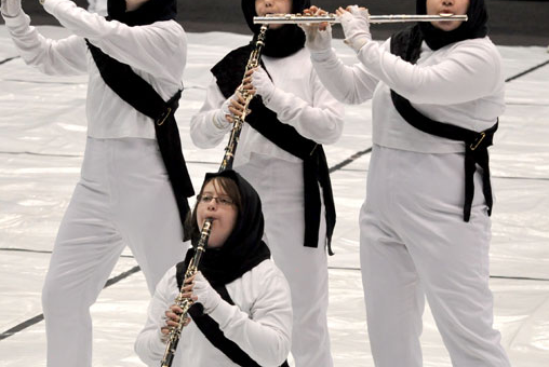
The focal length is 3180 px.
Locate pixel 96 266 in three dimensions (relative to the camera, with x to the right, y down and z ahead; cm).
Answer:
(-55, 26, 983)

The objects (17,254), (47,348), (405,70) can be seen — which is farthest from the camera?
(17,254)

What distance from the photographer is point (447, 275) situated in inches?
342

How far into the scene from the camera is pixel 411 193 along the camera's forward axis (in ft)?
28.8

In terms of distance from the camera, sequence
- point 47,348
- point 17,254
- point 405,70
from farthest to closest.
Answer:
point 17,254 > point 47,348 > point 405,70

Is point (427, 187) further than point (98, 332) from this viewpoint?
No

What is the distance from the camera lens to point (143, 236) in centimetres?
969

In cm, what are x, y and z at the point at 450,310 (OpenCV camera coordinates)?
(48, 35, 868)

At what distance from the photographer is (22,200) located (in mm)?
16189

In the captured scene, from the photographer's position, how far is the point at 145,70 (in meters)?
9.78

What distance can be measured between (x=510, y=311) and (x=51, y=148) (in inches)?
252

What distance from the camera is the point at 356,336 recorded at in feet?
39.1

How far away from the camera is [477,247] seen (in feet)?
28.8

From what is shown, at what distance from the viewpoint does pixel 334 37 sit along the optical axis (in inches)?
1044

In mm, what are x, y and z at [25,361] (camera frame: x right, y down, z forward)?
(-884, 631, 11284)

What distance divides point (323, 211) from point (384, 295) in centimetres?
116

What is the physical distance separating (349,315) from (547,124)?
299 inches

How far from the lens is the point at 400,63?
27.9ft

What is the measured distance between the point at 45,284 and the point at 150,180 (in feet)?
1.62

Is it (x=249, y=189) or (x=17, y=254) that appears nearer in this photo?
(x=249, y=189)

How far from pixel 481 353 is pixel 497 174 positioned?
870 centimetres

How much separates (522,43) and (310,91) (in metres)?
16.4

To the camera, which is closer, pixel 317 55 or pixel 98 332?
pixel 317 55
